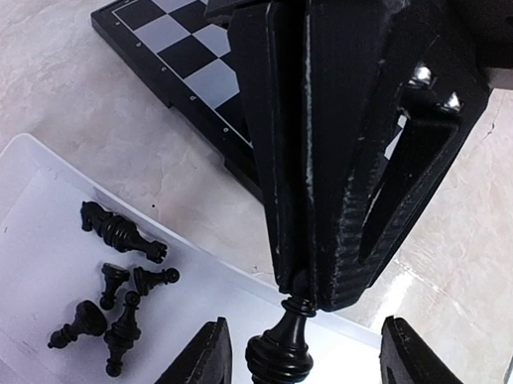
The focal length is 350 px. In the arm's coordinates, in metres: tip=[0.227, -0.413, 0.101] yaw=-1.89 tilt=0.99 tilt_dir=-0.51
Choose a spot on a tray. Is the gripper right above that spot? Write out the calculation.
Tray: pixel (22, 212)
Spot straight below the gripper: (305, 336)
Error right in the image ~ -0.149 m
Error up in the image ~ 0.055 m
Image right, in the arm's axes = (cos(yaw), sin(yaw)) = (cos(-1.89), sin(-1.89)) = (-0.314, -0.949)
Image up, in the arm's axes = (-sin(yaw), cos(yaw)) = (0.949, -0.314)
Move = error right * image right + error up * image up = -0.149 * (-0.314, -0.949) + 0.055 * (0.949, -0.314) = (0.099, 0.124) m
New position = tip + move = (0.227, -0.413) + (0.099, 0.124) = (0.326, -0.289) m
Length of the move = sqrt(0.099**2 + 0.124**2) = 0.159 m
Lined up (within 0.02 m)? 0.159 >= 0.02, so no
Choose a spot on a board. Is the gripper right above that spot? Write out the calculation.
Board: pixel (171, 24)
Spot straight below the gripper: (305, 336)
Error right in the image ~ -0.079 m
Error up in the image ~ 0.208 m
Image right, in the arm's axes = (cos(yaw), sin(yaw)) = (cos(-1.89), sin(-1.89)) = (-0.314, -0.949)
Image up, in the arm's axes = (-sin(yaw), cos(yaw)) = (0.949, -0.314)
Move = error right * image right + error up * image up = -0.079 * (-0.314, -0.949) + 0.208 * (0.949, -0.314) = (0.222, 0.010) m
New position = tip + move = (0.227, -0.413) + (0.222, 0.010) = (0.449, -0.403) m
Length of the move = sqrt(0.222**2 + 0.010**2) = 0.222 m
Lined up (within 0.02 m)? 0.222 >= 0.02, so no
